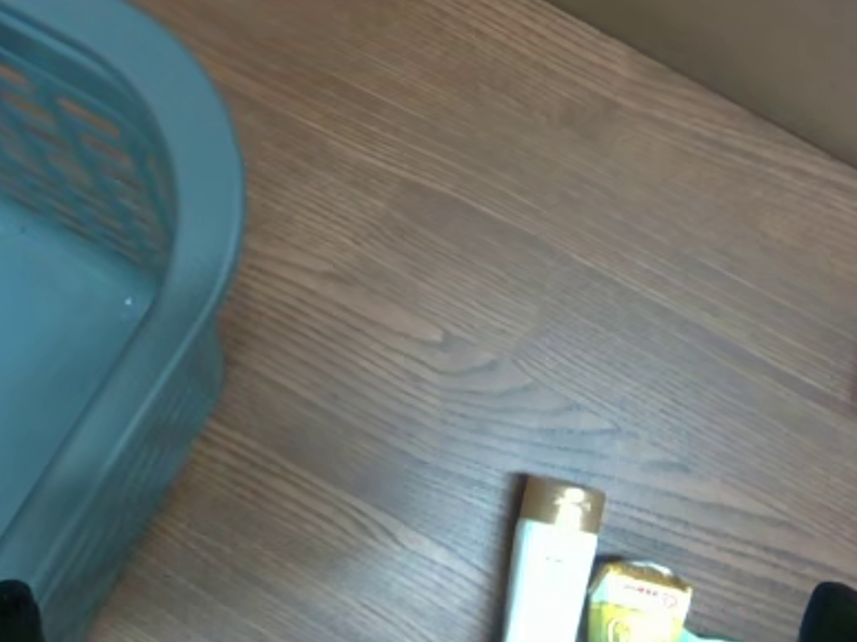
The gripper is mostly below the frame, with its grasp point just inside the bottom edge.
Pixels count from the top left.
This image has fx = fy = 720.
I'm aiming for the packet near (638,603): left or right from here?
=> right
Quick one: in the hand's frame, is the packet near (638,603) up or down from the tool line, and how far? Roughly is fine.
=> down 0.23 metres
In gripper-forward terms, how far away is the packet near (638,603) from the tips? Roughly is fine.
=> 0.25 metres
